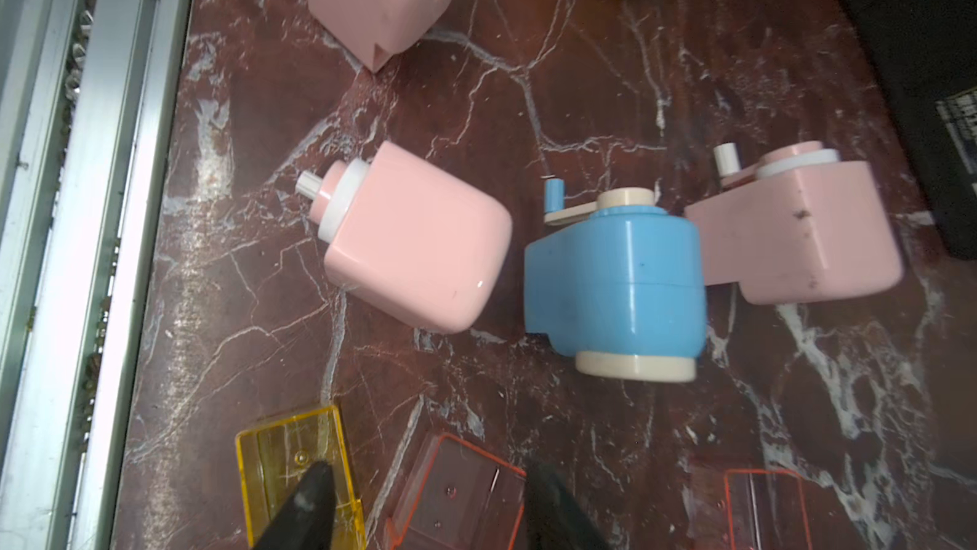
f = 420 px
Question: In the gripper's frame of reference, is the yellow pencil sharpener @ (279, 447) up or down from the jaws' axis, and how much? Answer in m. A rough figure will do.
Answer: 0.09 down

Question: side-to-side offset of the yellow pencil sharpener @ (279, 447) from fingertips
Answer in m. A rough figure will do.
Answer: 0.07 left

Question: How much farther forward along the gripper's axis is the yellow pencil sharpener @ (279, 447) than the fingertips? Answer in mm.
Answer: 80

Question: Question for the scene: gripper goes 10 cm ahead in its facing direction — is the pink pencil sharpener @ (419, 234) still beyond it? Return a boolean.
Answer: False

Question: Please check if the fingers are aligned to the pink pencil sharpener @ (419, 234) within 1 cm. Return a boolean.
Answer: False

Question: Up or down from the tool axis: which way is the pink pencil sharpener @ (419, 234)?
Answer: up

